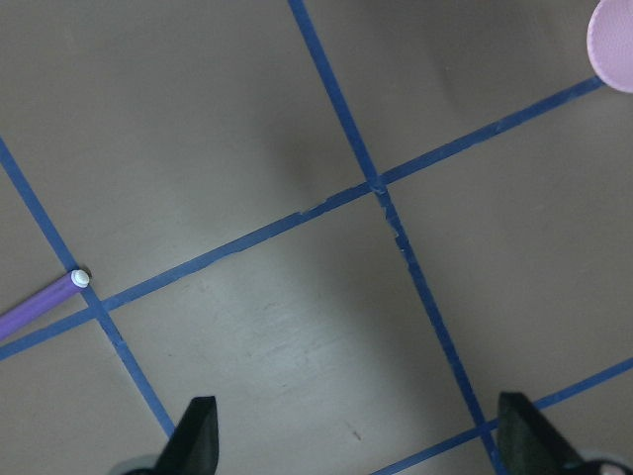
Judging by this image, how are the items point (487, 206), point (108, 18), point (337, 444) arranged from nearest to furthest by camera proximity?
1. point (108, 18)
2. point (487, 206)
3. point (337, 444)

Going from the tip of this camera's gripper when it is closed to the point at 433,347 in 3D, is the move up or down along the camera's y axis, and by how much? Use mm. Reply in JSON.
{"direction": "down", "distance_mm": 34}

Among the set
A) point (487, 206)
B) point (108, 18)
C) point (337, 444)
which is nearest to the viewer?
point (108, 18)

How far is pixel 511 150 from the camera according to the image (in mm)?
360

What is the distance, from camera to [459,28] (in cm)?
34.0

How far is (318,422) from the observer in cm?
39.4

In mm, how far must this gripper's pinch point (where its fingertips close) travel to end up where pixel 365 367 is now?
234

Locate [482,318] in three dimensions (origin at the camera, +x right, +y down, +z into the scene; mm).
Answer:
(137, 66, 385)

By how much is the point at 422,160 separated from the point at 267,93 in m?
0.129

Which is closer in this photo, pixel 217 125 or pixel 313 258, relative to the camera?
pixel 217 125

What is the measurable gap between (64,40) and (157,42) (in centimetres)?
6.5

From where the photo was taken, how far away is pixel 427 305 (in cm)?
38.0

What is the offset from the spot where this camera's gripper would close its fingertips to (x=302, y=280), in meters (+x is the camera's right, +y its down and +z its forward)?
(-0.026, -0.024, 0.209)

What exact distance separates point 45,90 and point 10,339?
19.6 centimetres

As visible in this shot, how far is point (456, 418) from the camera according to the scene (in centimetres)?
40.2

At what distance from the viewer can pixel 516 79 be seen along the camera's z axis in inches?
13.76

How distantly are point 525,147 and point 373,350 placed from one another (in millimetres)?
204

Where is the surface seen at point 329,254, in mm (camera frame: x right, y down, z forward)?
(8, 12, 366)

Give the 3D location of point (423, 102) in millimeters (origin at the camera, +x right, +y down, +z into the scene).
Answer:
(79, -104, 348)

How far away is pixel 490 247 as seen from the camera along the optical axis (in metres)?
0.374

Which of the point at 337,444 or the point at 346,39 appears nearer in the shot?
the point at 346,39

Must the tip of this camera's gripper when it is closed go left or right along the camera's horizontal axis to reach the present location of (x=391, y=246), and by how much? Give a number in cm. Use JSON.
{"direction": "right", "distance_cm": 4.5}

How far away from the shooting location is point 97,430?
1.254 ft

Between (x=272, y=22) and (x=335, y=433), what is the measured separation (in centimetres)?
33.5

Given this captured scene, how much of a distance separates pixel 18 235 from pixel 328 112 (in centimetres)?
25.3

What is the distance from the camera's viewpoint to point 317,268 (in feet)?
1.206

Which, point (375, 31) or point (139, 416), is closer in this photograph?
point (375, 31)
